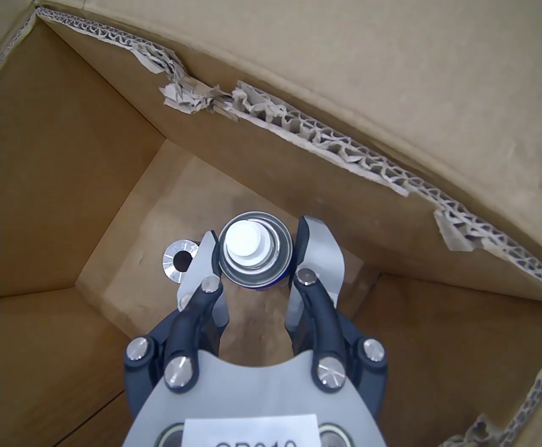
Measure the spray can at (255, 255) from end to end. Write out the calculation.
Physical size ≈ 3.7 cm
Edge pixels: (255, 211), (255, 288)
Size in pixels = 288 - 211 = 77 px
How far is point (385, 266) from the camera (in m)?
0.173
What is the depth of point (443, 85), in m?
0.061
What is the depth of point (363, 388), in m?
0.059
